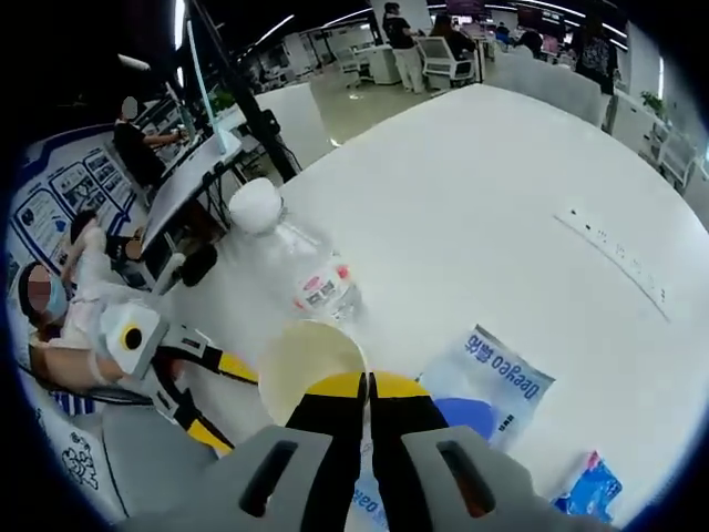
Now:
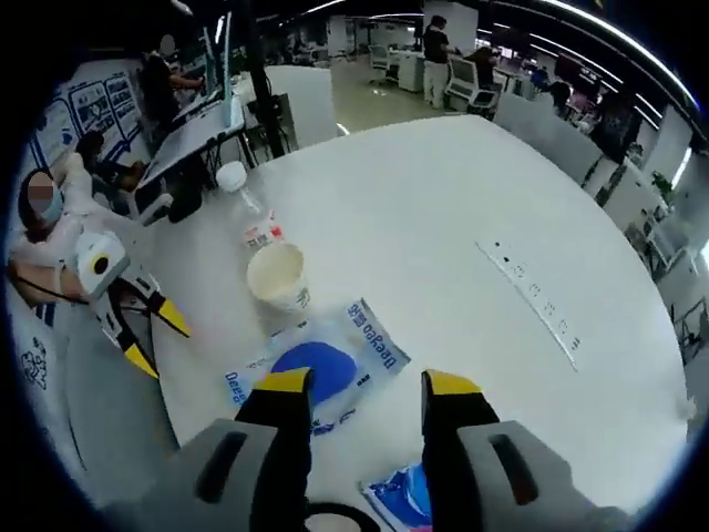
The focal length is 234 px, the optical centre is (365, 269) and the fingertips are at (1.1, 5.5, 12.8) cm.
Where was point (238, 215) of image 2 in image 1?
[277, 263]
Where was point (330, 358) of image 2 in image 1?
[463, 414]
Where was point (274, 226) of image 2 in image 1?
[339, 265]
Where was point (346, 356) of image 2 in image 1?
[479, 403]
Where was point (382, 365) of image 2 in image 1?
[523, 397]
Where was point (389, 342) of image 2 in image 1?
[527, 369]
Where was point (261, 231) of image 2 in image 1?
[325, 278]
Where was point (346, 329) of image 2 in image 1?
[470, 371]
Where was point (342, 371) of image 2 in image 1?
[479, 422]
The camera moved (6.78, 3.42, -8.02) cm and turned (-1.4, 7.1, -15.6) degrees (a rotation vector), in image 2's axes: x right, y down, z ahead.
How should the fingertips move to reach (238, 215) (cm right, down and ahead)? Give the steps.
In image 1: (277, 263)
Lens distortion: too large to triangulate
Estimated depth ≈ 21.9 cm
Right of the camera ≈ -13.6 cm
Down from the camera ≈ -5.7 cm
From the fingertips = (right, down, depth) - fingertips = (-13.6, -5.7, 21.9) - (1.1, 5.5, 12.8) = (-14.7, -11.2, 9.1) cm
Between the fingers? no
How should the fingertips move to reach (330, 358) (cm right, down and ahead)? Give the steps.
In image 1: (463, 414)
Lens distortion: too large to triangulate
Estimated depth ≈ 25.2 cm
Right of the camera ≈ -4.0 cm
Down from the camera ≈ 10.3 cm
From the fingertips = (right, down, depth) - fingertips = (-4.0, 10.3, 25.2) - (1.1, 5.5, 12.8) = (-5.1, 4.8, 12.4) cm
Between the fingers? no
